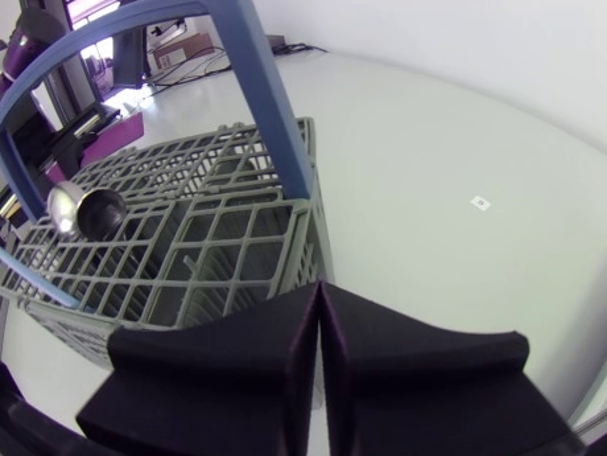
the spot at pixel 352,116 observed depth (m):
0.431
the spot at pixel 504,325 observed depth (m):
0.172
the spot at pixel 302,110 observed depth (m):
0.481
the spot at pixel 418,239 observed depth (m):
0.246
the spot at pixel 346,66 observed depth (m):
0.633
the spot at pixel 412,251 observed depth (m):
0.238
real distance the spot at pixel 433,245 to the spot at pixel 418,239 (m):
0.014
